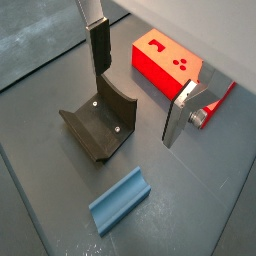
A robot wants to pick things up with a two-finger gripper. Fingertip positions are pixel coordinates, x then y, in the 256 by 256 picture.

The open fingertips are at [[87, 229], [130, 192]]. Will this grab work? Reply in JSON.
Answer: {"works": false, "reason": "finger_hits_object"}

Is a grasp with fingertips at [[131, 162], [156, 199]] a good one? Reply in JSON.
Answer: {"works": false, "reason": "off_balance"}

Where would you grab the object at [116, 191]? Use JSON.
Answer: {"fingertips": [[112, 182], [130, 222]]}

